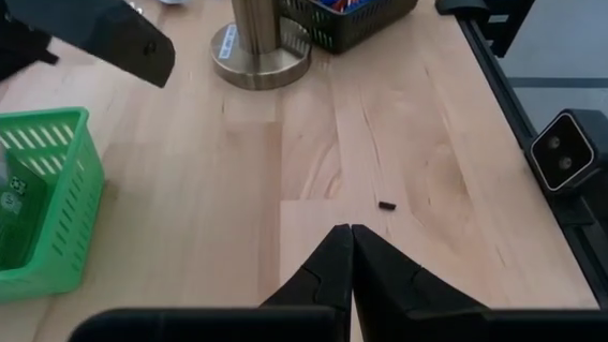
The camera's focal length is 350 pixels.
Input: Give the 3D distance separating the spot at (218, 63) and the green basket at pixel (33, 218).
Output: 188 millimetres
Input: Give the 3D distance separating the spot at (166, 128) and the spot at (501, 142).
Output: 280 millimetres
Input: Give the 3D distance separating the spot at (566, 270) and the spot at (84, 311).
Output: 303 millimetres
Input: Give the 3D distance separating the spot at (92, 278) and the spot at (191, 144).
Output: 118 millimetres
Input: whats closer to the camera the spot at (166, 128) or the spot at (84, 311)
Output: The spot at (84, 311)
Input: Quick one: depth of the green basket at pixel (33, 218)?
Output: 244 millimetres
